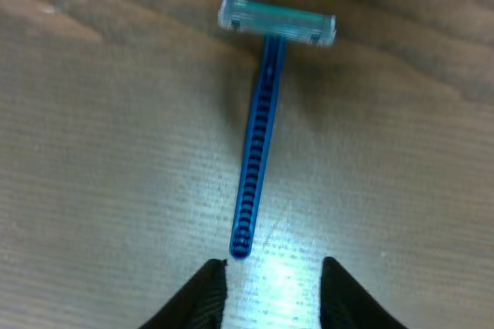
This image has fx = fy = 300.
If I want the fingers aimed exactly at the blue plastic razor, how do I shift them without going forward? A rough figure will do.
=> Right: 1 cm / up: 7 cm.
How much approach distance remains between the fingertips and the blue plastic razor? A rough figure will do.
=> 5 cm.
